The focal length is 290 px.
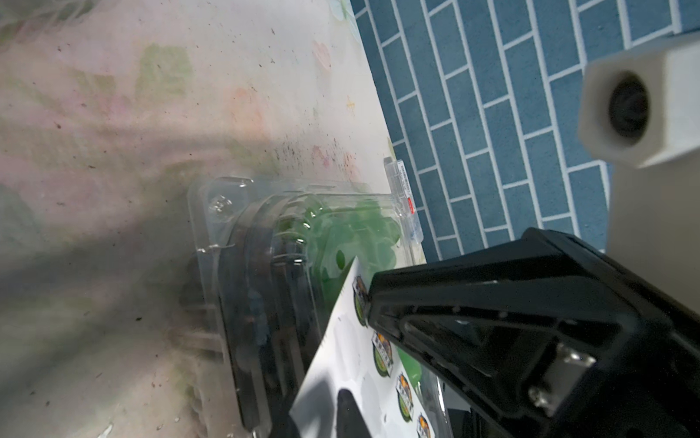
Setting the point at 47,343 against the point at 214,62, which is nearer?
the point at 47,343

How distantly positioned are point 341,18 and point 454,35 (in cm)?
18.3

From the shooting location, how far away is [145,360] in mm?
128

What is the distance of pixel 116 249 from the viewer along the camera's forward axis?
126 millimetres

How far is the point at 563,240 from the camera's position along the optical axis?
144mm

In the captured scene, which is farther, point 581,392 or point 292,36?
point 292,36

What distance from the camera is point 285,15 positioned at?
29.2cm

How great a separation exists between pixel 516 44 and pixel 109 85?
1.667ft

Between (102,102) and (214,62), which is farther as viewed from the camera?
(214,62)

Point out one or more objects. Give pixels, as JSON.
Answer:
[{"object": "mixed-grape fruit box", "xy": [272, 229]}]

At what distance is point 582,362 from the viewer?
10.7cm

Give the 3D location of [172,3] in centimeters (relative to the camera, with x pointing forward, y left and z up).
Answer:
(17.9, 11.4, 12.8)

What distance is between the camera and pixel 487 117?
1.627 ft

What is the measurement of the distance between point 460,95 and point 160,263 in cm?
49.7

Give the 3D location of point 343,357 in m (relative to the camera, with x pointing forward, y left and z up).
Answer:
(0.105, 0.003, -0.047)

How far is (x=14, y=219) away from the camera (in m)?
0.098

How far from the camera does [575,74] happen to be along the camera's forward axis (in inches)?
17.36

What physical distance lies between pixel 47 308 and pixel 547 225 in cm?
59.6
